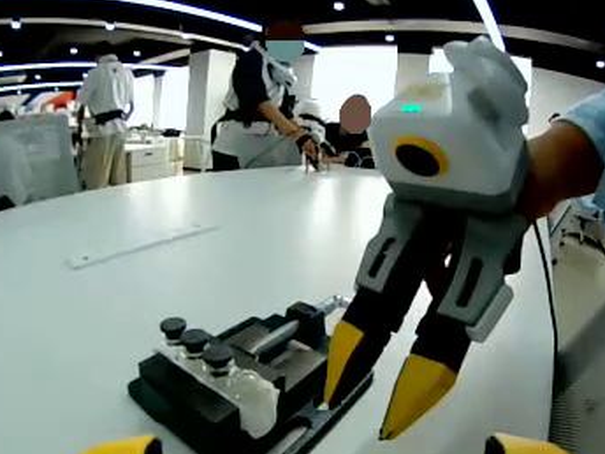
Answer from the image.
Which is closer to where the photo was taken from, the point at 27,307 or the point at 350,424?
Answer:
The point at 350,424, it seems.
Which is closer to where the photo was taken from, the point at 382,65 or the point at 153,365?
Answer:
The point at 153,365, it seems.
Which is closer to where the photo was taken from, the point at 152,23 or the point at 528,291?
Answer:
The point at 528,291, it seems.
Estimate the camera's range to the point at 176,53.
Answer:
578.5 centimetres, roughly.
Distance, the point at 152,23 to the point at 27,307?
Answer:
approx 523.5 centimetres
